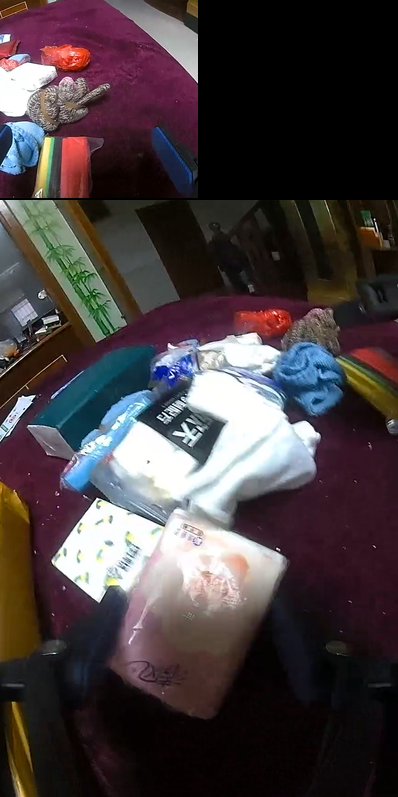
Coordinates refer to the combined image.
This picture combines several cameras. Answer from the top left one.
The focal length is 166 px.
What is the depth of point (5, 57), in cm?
33.3
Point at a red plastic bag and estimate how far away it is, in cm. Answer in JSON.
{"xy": [66, 55], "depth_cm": 23.9}
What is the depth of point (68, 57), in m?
0.237
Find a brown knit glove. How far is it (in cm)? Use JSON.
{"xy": [61, 103], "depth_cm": 16.6}
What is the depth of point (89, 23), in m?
0.395
